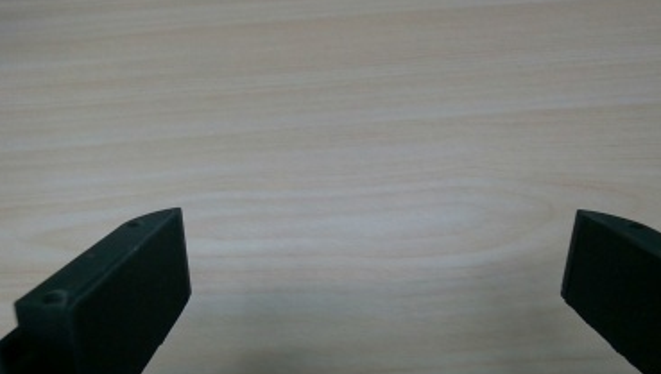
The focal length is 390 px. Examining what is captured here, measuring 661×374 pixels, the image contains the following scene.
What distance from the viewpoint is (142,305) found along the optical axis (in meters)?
0.075

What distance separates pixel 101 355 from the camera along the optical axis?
64 mm

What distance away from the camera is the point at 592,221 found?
0.084 m

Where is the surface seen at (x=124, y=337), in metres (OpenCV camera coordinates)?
(-0.037, 0.027, 0.070)

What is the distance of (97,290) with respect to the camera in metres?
0.063

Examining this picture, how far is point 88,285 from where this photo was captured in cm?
6.2

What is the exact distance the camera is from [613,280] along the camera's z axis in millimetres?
79

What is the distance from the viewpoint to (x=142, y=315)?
75mm

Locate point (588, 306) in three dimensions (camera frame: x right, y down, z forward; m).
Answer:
(0.058, 0.027, 0.086)

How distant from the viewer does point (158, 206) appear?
20.2 cm

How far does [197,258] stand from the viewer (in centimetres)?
18.7

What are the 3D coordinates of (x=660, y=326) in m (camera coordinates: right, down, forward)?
(0.060, 0.025, 0.069)

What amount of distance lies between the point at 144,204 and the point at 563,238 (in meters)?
0.208

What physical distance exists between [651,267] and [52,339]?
0.101 meters
